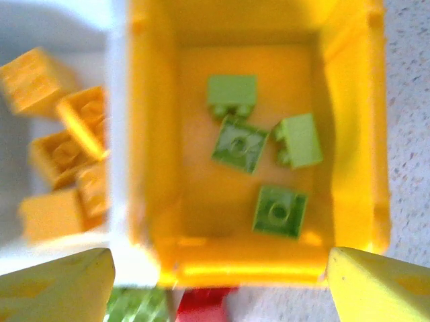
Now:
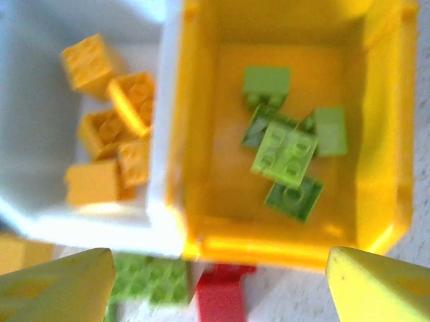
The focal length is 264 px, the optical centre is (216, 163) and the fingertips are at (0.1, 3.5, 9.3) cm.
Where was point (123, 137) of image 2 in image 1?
[82, 161]
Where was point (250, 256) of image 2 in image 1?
[232, 277]
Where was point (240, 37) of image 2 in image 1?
[201, 41]
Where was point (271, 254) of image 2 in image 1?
[252, 274]
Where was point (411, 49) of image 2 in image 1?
[380, 55]
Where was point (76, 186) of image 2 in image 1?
[33, 220]
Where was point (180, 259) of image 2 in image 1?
[156, 288]
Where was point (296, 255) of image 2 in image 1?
[277, 273]
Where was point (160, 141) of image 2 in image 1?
[118, 175]
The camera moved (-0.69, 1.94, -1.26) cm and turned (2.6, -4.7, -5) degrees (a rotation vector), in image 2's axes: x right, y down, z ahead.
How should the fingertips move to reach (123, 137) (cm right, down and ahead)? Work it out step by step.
In image 1: (82, 161)
Lens distortion: small
Without the rotation = (82, 161) rotated by (-2.6, 4.7, 5) degrees = (108, 163)
Shift in y = 163 - 137 = 26 px
Pixels from centre = 163 - 163 = 0 px
Depth = (focal length * move down - pixels from centre * move ahead) / shift = (264 * 1.94 - 0 * (-1.26)) / 26 = (512.16 - 0) / 26 = 512.16 / 26 = 19.7 cm
Right of the camera = (x - centre x) * depth / focal length = (123 - 216) * 19.7 / 264 = -6.9 cm
Down from the camera = (y - centre y) * depth / focal length = (137 - 163) * 19.7 / 264 = -1.9 cm
Offset = (right, down, depth) - fingertips = (-6.9, -1.9, 19.7) - (0.1, 3.5, 9.3) = (-7.0, -5.4, 10.4) cm
If I closed now, would that point be between the fingertips? no
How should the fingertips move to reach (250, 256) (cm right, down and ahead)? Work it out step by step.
In image 1: (232, 277)
Lens distortion: small
Without the rotation = (232, 277) rotated by (-2.6, 4.7, 5) degrees = (244, 294)
Shift in y = 294 - 256 = 38 px
Pixels from centre = 294 - 163 = 131 px
Depth = (focal length * move down - pixels from centre * move ahead) / shift = (264 * 1.94 - 131 * (-1.26)) / 38 = (512.16 - (-165.06)) / 38 = 677.22 / 38 = 17.8 cm
Right of the camera = (x - centre x) * depth / focal length = (250 - 216) * 17.8 / 264 = 2.3 cm
Down from the camera = (y - centre y) * depth / focal length = (256 - 163) * 17.8 / 264 = 6.3 cm
Offset = (right, down, depth) - fingertips = (2.3, 6.3, 17.8) - (0.1, 3.5, 9.3) = (2.2, 2.8, 8.5) cm
If I closed now, would that point be between the fingertips? no
